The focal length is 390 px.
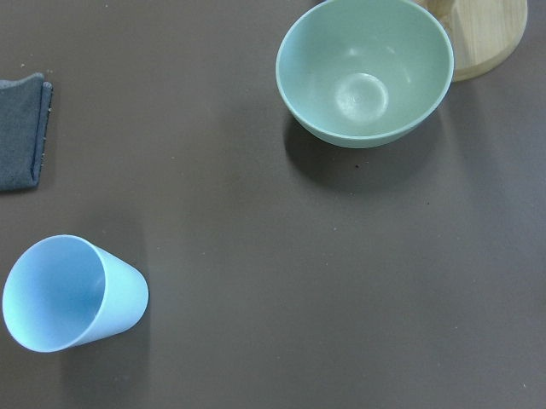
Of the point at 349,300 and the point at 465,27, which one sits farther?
the point at 465,27

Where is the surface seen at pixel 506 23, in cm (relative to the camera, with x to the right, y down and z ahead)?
(20.5, -15.9, 34.6)

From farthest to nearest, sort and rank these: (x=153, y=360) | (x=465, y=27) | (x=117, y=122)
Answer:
(x=117, y=122) → (x=465, y=27) → (x=153, y=360)

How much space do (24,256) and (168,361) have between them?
0.135m

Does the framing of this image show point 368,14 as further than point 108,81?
No

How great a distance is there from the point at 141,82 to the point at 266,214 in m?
0.196

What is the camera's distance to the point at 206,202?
1.159ft

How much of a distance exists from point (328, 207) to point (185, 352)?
166 millimetres

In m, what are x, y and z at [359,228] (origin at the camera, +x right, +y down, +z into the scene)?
(0.070, 0.021, 0.325)

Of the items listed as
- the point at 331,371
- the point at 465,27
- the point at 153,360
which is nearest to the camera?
the point at 331,371

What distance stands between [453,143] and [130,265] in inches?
11.71

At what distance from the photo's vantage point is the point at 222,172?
14.16 inches

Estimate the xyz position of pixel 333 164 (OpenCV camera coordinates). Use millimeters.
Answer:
(52, -34, 345)

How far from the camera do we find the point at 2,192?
391mm

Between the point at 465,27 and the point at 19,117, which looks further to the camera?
the point at 19,117

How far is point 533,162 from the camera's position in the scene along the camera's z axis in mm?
318

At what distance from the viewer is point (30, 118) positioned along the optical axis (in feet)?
1.300

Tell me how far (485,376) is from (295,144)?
233 mm

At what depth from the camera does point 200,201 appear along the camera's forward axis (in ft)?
1.163

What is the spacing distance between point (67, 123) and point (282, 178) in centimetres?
23.3

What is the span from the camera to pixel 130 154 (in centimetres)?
38.0

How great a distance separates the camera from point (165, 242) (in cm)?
34.9

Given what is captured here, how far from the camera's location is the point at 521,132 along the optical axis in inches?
12.88
